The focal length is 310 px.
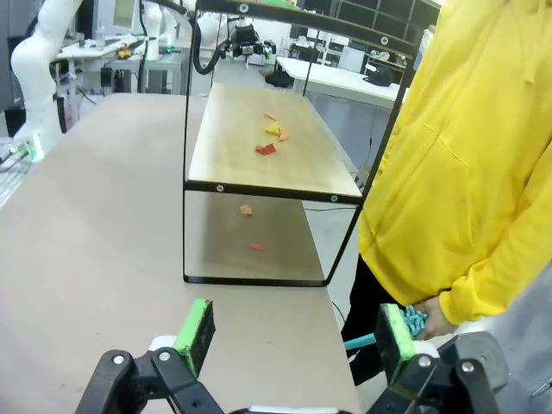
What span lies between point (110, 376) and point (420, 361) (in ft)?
0.319

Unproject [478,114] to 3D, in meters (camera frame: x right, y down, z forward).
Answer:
(0.313, -0.154, 0.385)

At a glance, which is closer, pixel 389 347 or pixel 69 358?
pixel 389 347

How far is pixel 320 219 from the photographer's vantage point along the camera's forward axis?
1.836m

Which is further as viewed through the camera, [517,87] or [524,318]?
[524,318]

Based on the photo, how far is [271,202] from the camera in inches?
22.79

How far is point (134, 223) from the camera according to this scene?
51.1 cm

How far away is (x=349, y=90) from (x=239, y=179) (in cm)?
132.4

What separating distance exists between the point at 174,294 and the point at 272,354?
0.152m

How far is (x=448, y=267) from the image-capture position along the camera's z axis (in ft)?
1.548

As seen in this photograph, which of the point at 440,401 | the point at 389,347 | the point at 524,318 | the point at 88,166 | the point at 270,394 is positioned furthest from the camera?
the point at 524,318

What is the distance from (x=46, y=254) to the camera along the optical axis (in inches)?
17.17

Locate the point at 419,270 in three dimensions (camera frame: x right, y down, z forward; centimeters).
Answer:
(26.7, 9.6, 51.5)

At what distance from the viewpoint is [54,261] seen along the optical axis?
424 mm

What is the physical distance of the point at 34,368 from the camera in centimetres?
27.7

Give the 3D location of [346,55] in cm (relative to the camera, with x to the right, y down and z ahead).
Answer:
(65.1, -137.9, 240.7)

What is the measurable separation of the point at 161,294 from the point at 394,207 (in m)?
0.419

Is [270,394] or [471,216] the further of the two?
[471,216]

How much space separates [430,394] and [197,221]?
0.477m

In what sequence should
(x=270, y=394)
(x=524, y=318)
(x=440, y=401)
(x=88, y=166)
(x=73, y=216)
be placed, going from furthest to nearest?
(x=524, y=318)
(x=88, y=166)
(x=73, y=216)
(x=270, y=394)
(x=440, y=401)

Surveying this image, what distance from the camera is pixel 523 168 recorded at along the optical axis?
1.142 feet

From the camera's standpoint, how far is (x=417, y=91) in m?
0.521

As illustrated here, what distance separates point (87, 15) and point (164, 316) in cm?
296.8
